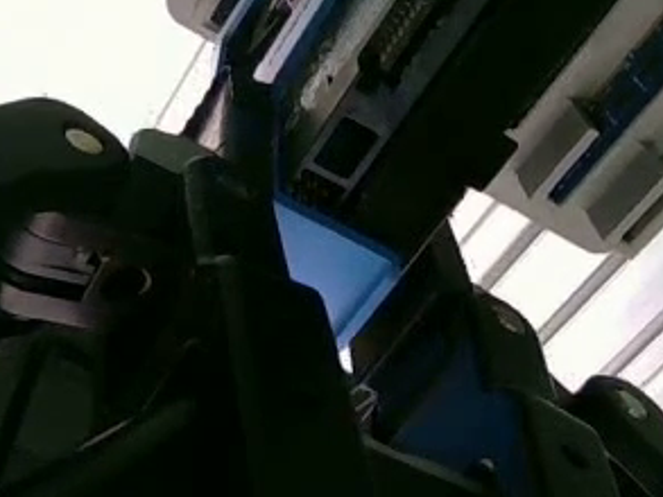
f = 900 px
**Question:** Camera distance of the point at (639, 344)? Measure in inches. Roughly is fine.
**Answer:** Roughly 16 in.

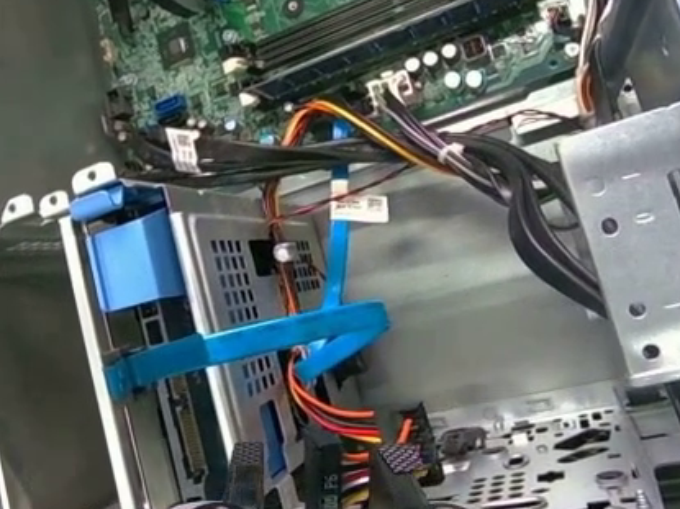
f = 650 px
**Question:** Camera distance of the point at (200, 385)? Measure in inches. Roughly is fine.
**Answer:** Roughly 8 in.

